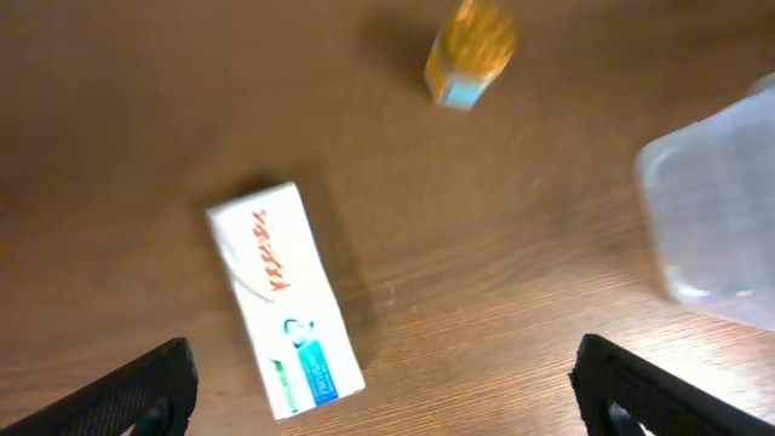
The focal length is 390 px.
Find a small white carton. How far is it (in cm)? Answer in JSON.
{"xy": [285, 297], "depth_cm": 21.4}
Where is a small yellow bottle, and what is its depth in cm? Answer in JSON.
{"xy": [470, 51], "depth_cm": 20.9}
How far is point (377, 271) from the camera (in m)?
0.246
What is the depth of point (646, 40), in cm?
26.7
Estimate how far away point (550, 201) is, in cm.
25.6
